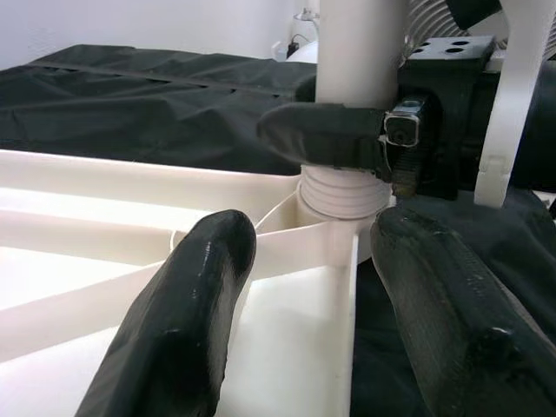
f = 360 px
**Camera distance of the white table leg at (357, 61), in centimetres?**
13.5 centimetres

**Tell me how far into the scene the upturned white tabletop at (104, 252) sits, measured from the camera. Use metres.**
0.194 metres

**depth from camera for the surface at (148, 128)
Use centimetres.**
32.2 centimetres

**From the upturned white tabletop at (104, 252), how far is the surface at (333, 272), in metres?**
0.125 metres

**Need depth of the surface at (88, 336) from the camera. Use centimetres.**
15.7 centimetres

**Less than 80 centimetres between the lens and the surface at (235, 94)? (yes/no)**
yes

